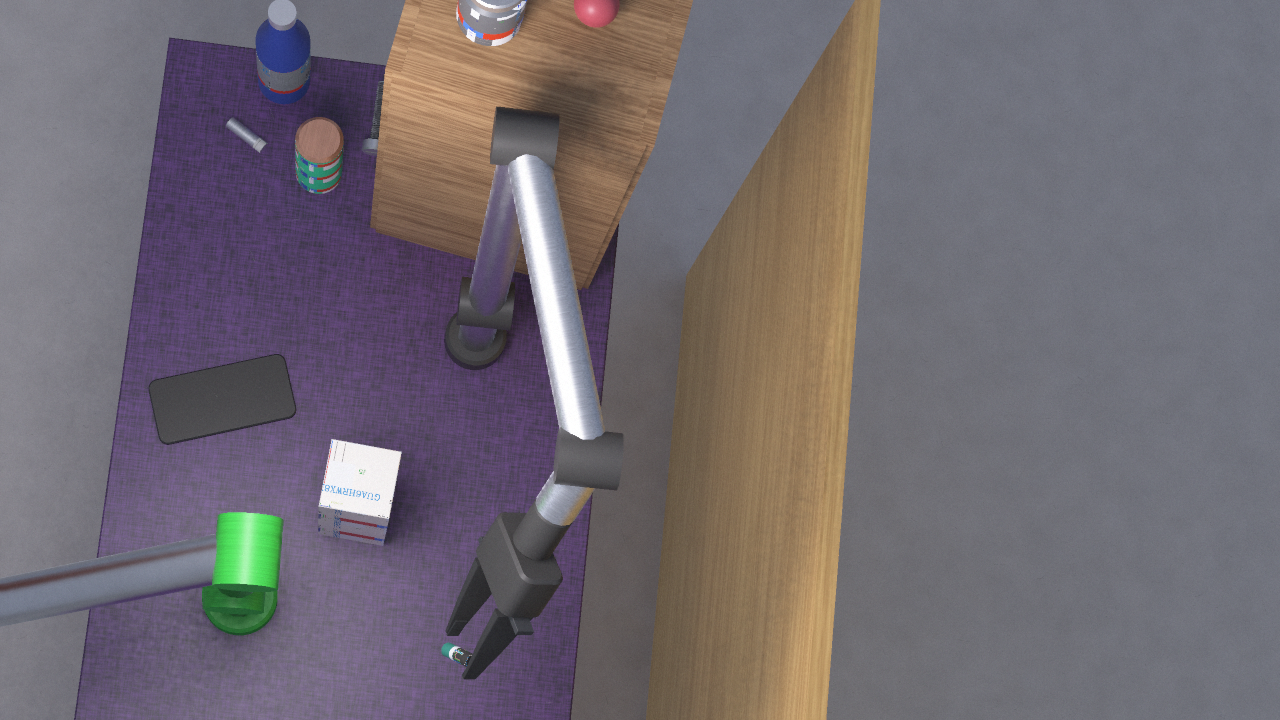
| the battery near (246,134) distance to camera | 2.91 m. |
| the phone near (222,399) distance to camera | 2.85 m. |
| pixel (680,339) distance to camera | 3.80 m. |
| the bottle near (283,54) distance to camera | 2.78 m. |
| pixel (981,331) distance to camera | 3.86 m. |
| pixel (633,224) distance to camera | 3.83 m. |
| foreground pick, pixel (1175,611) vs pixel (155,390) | Pixel (155,390). |
